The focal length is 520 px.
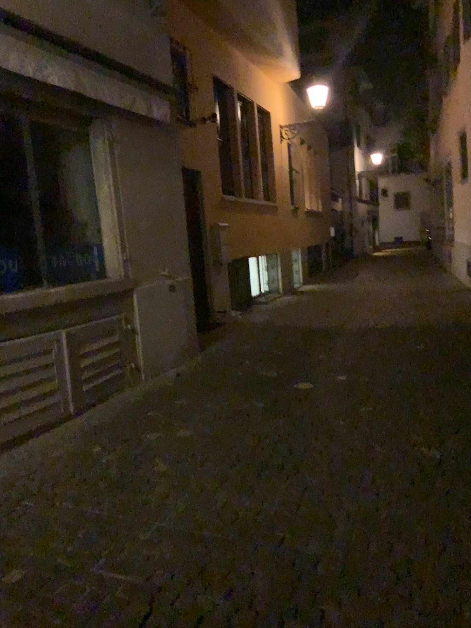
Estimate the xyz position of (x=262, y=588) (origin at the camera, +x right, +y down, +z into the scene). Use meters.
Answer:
(0.12, 1.21, 2.24)

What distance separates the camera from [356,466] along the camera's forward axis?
10.9 ft

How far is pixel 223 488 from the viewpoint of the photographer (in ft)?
10.3

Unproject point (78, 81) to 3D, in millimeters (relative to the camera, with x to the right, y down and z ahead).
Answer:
(-1300, -1886, 4355)

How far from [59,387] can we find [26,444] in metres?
0.59

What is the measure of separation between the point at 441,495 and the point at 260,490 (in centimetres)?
102

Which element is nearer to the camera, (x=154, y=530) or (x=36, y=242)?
(x=154, y=530)

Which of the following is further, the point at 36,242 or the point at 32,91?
the point at 36,242

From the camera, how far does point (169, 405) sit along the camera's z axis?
4.65 metres

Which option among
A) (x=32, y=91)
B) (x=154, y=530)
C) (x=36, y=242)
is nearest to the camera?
(x=154, y=530)

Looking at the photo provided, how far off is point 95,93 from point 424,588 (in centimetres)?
436

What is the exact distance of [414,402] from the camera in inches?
169

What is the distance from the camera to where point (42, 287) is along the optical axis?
442 centimetres

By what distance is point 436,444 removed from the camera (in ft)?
11.6

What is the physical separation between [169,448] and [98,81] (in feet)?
10.5

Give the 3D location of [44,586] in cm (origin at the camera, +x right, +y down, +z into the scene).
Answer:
(-84, 124, 231)

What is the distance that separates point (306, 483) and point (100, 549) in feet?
4.08

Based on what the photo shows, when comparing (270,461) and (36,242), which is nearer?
(270,461)

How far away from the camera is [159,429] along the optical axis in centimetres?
409

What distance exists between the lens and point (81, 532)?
2.71 meters

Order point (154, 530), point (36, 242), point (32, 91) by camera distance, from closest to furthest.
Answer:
point (154, 530) → point (32, 91) → point (36, 242)

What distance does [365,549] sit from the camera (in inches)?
98.0

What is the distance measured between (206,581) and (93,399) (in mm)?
2741
